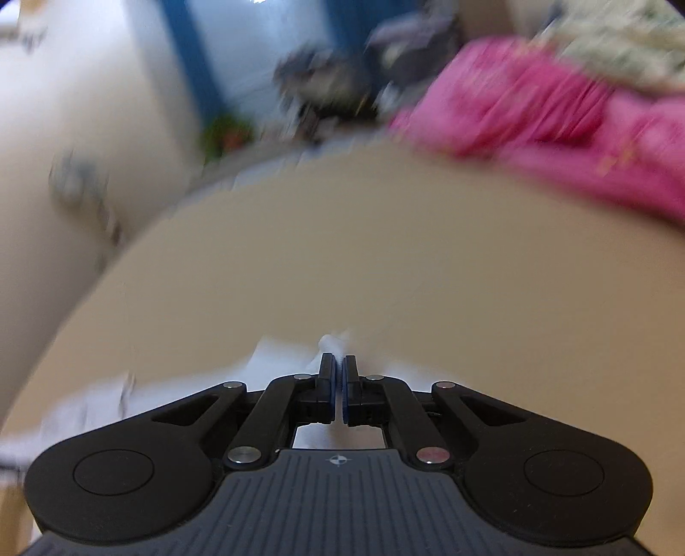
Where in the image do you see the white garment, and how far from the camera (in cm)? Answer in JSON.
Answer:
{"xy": [336, 342], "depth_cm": 36.2}

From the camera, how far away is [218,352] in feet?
1.336

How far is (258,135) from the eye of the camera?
2044 mm

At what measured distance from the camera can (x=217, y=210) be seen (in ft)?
3.456

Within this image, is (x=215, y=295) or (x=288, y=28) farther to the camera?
(x=288, y=28)

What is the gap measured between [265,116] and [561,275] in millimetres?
2318

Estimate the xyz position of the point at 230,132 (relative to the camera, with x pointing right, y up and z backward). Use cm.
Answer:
(-79.3, 108.1, -196.2)

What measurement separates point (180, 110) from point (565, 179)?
225.6 cm

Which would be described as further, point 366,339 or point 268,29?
point 268,29

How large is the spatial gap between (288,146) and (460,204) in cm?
147.4

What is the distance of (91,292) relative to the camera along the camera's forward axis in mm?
866

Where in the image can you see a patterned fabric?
(620, 46)

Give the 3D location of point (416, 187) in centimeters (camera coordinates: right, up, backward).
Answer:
(16.2, 22.7, -69.5)

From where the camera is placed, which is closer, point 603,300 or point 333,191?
point 603,300

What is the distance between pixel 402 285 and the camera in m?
0.418

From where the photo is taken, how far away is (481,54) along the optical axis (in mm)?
741

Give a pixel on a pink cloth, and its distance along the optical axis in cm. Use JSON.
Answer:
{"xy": [556, 115], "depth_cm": 51.8}

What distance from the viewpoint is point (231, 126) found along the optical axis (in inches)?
76.57

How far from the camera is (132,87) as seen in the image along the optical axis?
140.6 cm

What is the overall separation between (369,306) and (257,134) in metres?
2.083
